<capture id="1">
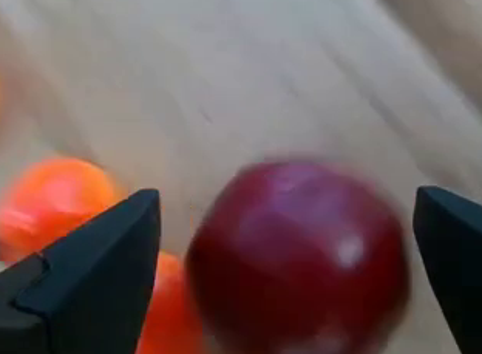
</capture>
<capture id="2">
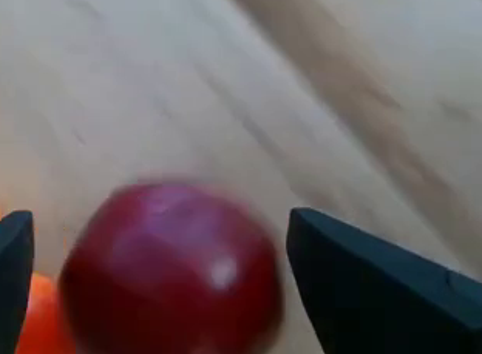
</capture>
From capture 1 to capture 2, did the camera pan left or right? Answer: Right
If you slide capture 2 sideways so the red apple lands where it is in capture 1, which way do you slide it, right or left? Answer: Right
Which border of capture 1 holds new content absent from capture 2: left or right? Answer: Left
